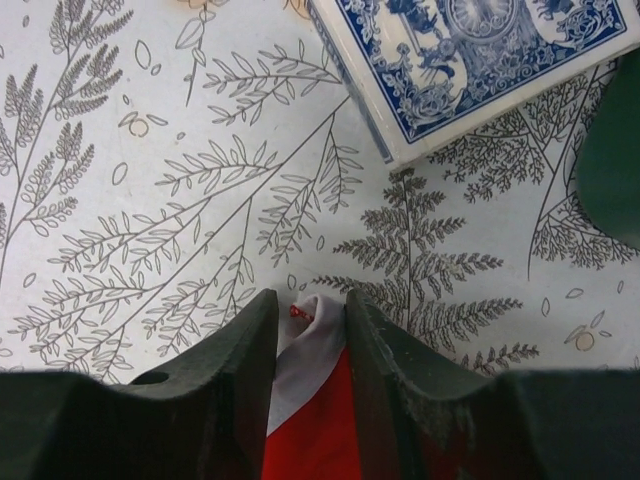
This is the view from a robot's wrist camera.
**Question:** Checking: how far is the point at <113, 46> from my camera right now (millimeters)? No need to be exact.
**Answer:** 140 millimeters

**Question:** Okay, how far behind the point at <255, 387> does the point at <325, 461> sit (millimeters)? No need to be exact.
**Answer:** 59 millimeters

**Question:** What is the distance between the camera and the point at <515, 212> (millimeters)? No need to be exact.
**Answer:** 158 millimeters

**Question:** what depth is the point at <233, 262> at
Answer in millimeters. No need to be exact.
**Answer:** 149 millimeters

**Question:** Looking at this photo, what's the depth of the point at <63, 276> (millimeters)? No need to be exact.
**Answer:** 144 millimeters

